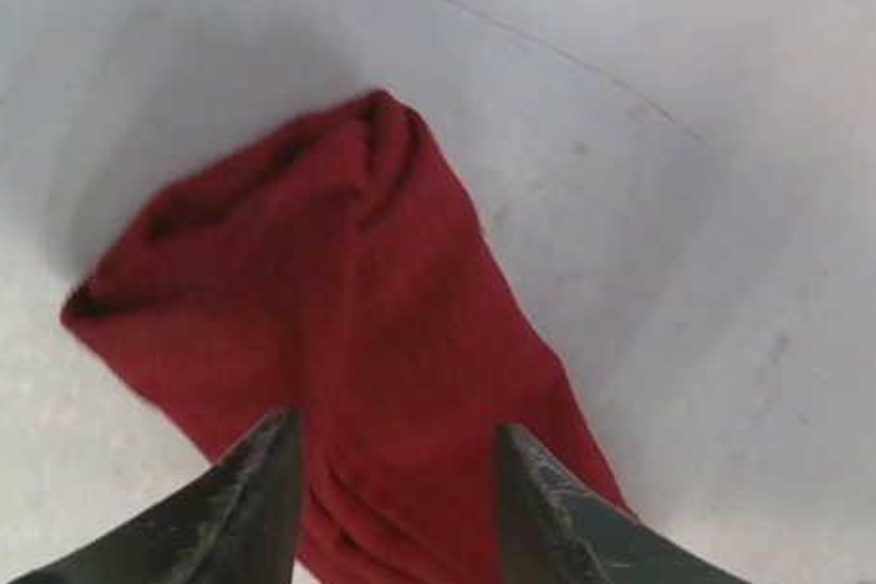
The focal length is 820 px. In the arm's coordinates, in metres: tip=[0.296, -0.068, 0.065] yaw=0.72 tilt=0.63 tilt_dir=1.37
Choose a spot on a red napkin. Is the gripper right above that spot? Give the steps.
Red napkin: pixel (296, 285)
Going straight down, the gripper lands at: (306, 344)
Offset right in the picture: about 0.000 m
Offset up in the picture: about 0.013 m
Picture right, in the arm's axes = (cos(yaw), sin(yaw)) = (cos(0.72), sin(0.72)) = (0.752, 0.659)
Picture up, in the arm's axes = (-sin(yaw), cos(yaw)) = (-0.659, 0.752)
Move = offset right * picture right + offset up * picture up = 0.000 * (0.752, 0.659) + 0.013 * (-0.659, 0.752) = (-0.009, 0.010) m
New position = tip + move = (0.296, -0.068) + (-0.009, 0.010) = (0.287, -0.058) m
Length of the move = sqrt((-0.009)^2 + 0.010^2) = 0.013 m
Lined up (within 0.02 m)? 0.013 < 0.02, so yes
